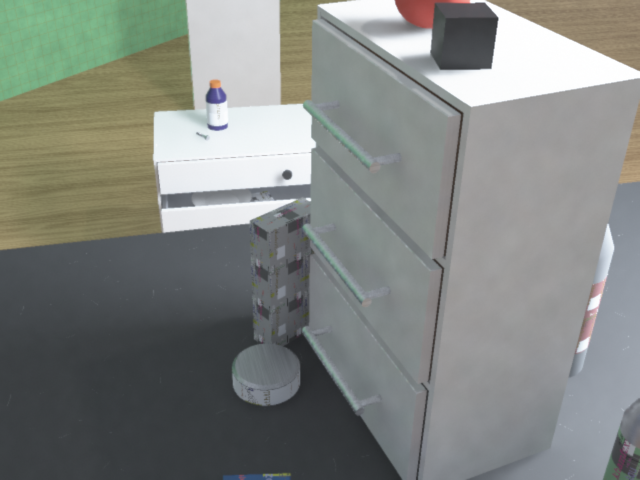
1. What is the true 3D distance from the block seen at (463,35) to the spot at pixel (5,59), in inches?
127.5in.
2. What is the true 3D distance from the can seen at (266,374) to the box seen at (280,273), in inches?
5.0in.
3. What is the true 3D distance from the spot at pixel (281,337) to the spot at pixel (245,242), in inches?
10.6in.
4. What is the true 3D distance from the spot at pixel (468,478) to the spot at pixel (489,394), in inches?
4.9in.
5. What is the true 3D distance from the spot at pixel (411,473) to the spot at pixel (83,397), in inches?
16.4in.
